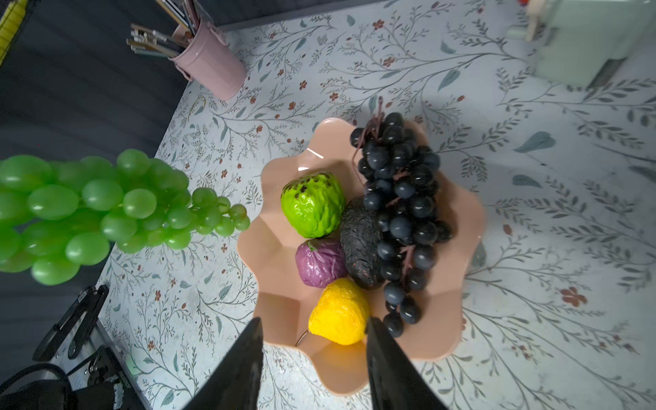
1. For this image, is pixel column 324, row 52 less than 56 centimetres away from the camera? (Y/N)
Y
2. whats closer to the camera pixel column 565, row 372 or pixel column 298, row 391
pixel column 565, row 372
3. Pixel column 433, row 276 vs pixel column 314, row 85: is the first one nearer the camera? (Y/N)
Y
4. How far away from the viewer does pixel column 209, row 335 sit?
around 35.2 centimetres
